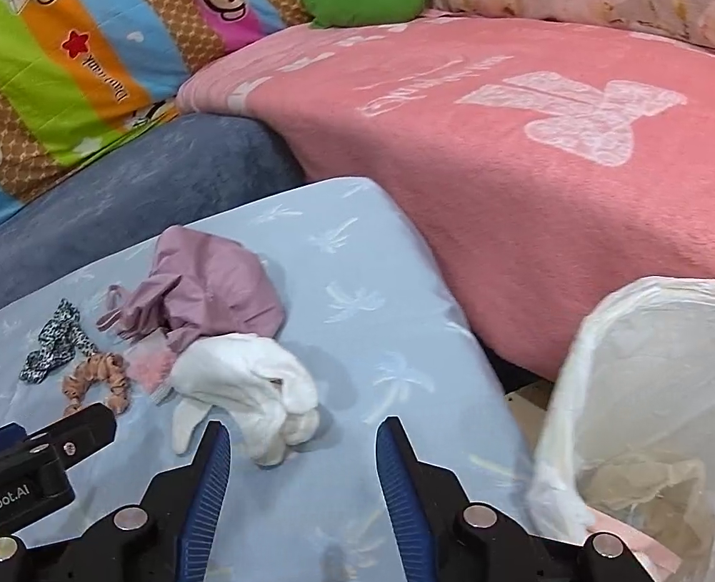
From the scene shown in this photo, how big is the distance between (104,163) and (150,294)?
2.641 ft

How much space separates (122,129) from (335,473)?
3.307ft

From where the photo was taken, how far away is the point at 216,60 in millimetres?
980

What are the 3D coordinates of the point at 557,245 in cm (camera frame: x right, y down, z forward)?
(17.2, -4.1, 35.2)

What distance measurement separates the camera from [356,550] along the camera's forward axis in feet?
0.605

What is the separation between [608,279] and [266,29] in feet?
3.542

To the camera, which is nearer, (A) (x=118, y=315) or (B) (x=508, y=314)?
(A) (x=118, y=315)

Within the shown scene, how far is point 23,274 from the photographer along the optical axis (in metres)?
0.558

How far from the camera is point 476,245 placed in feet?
1.466

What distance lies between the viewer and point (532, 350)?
0.425 meters

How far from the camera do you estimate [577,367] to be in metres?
0.214

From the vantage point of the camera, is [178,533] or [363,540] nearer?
[178,533]

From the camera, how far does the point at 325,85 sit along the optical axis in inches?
24.30

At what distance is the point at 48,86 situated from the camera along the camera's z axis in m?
0.712

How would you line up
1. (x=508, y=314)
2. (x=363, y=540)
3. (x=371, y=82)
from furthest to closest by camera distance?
(x=371, y=82) → (x=508, y=314) → (x=363, y=540)

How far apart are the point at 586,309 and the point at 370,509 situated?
262mm

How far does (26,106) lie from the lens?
696 millimetres

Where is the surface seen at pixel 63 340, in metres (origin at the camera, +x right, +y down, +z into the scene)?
(-0.276, 0.043, 0.350)

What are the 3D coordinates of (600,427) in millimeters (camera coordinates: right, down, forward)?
(198, 103, 304)

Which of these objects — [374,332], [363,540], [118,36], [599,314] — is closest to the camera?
[363,540]

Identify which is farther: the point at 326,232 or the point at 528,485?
the point at 326,232

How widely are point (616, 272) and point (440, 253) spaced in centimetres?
22.3

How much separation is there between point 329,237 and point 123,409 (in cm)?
22.4
